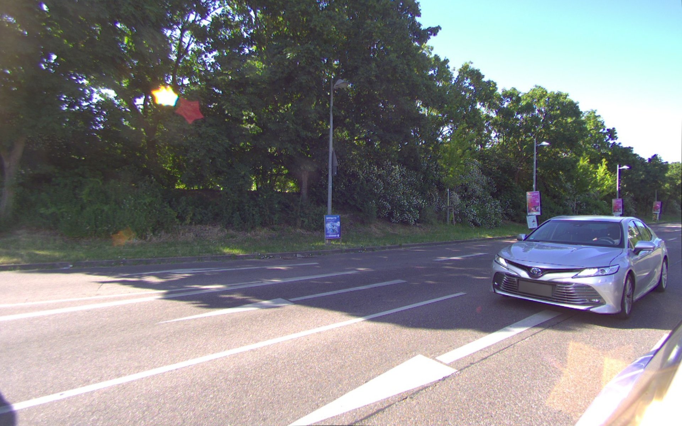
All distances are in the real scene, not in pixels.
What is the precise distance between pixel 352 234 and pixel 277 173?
259 inches

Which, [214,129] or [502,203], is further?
[502,203]

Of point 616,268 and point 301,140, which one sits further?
point 301,140

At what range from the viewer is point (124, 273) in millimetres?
8088

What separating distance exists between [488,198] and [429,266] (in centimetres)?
2162

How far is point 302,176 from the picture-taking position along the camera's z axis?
1660 centimetres

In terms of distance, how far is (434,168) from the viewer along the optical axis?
2609 centimetres

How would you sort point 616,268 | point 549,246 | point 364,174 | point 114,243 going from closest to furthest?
point 616,268
point 549,246
point 114,243
point 364,174

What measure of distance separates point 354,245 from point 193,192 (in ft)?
26.3

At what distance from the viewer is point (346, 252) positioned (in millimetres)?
12932

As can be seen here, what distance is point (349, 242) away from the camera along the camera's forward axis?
46.6ft

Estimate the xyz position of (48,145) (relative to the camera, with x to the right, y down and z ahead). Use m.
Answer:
(-11.07, -2.36, 13.53)

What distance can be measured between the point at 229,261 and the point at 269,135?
554cm

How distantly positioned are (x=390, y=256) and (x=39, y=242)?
10.7m

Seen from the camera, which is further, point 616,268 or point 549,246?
point 549,246

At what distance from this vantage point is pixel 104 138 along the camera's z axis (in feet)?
50.2

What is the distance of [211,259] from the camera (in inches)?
413

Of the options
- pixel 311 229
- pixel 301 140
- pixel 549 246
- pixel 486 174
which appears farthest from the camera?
pixel 486 174

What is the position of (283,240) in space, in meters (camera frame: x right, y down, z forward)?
(-2.08, 1.21, 13.87)

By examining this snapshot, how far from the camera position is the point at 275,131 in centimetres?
1410

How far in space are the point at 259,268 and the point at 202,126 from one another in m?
5.52

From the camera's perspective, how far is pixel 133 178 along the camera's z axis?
554 inches

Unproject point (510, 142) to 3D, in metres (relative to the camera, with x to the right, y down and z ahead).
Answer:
(16.90, -6.23, 34.26)
